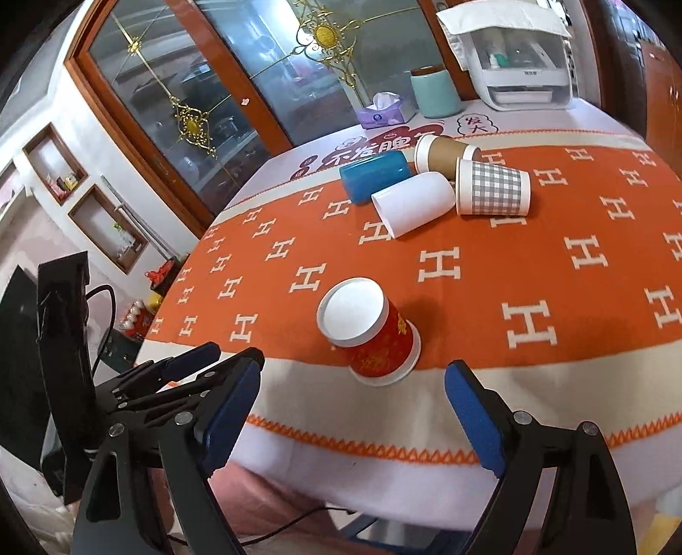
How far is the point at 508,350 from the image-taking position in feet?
0.602

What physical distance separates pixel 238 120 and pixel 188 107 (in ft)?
0.823

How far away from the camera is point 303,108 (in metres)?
0.783

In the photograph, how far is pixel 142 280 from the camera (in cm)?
139.4

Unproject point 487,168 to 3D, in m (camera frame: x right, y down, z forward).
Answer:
(0.161, -0.125, 0.245)

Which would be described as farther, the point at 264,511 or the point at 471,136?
the point at 471,136

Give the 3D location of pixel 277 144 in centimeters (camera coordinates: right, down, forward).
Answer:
(-24.2, -50.2, 89.4)

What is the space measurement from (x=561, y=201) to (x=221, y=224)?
0.764 m

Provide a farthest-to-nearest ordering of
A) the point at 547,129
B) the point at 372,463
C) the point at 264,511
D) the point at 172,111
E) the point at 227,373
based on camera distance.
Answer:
the point at 172,111 > the point at 547,129 > the point at 264,511 > the point at 372,463 > the point at 227,373

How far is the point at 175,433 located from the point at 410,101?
81.5 cm

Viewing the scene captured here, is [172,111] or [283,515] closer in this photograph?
[283,515]

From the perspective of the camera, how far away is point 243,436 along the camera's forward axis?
0.242 metres

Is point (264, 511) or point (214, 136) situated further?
point (214, 136)

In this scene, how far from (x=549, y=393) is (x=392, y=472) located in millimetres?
140

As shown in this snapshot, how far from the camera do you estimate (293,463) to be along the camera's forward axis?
0.663 feet

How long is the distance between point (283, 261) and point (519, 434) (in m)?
0.390

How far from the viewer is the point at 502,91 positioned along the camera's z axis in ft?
1.375

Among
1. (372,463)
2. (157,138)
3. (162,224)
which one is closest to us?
(372,463)

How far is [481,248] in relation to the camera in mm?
261

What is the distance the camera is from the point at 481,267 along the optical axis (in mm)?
246

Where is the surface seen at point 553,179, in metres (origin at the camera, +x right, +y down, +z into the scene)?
(0.299, -0.147, 0.270)

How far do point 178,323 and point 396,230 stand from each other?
0.460 meters

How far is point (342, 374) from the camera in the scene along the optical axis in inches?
9.62
